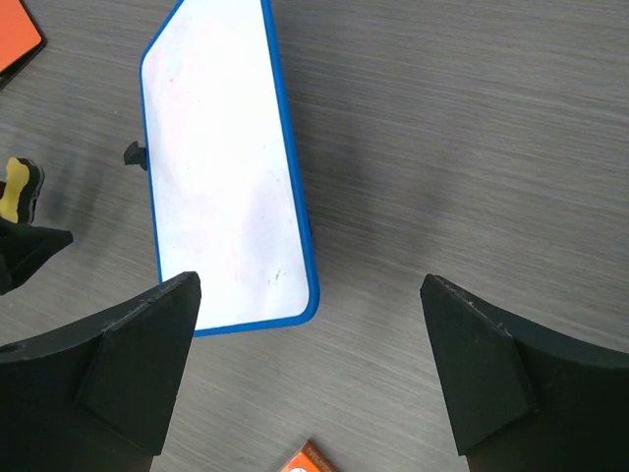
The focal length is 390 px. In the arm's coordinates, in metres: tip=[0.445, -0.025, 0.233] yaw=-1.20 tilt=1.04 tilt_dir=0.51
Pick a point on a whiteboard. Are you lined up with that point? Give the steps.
Whiteboard: at (230, 218)
Spot straight below the gripper: (366, 288)
Offset right in the picture ≈ -0.091 m
Offset up in the picture ≈ 0.050 m
Picture right, in the arm's axes = (cos(yaw), sin(yaw)) = (cos(-1.20), sin(-1.20)) = (0.362, -0.932)
Picture up, in the arm's axes = (-sin(yaw), cos(yaw)) = (0.932, 0.362)
Move = offset right * picture right + offset up * picture up = -0.091 * (0.362, -0.932) + 0.050 * (0.932, 0.362) = (0.014, 0.103) m
Goal = tip + move = (0.445, -0.025) + (0.014, 0.103) = (0.459, 0.078) m
Length of the move = sqrt(0.014^2 + 0.103^2) = 0.104 m
Lined up (within 0.02 m)? 0.104 >= 0.02, so no
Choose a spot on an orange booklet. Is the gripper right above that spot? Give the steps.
Orange booklet: at (311, 456)
Spot straight below the gripper: (366, 288)
Offset right in the picture ≈ -0.050 m
Offset up in the picture ≈ -0.148 m
Picture right, in the arm's axes = (cos(yaw), sin(yaw)) = (cos(-1.20), sin(-1.20)) = (0.362, -0.932)
Picture up, in the arm's axes = (-sin(yaw), cos(yaw)) = (0.932, 0.362)
Move = offset right * picture right + offset up * picture up = -0.050 * (0.362, -0.932) + (-0.148) * (0.932, 0.362) = (-0.156, -0.007) m
Goal = tip + move = (0.445, -0.025) + (-0.156, -0.007) = (0.289, -0.032) m
Length of the move = sqrt((-0.156)^2 + (-0.007)^2) = 0.156 m
Lined up (within 0.02 m)? 0.156 >= 0.02, so no
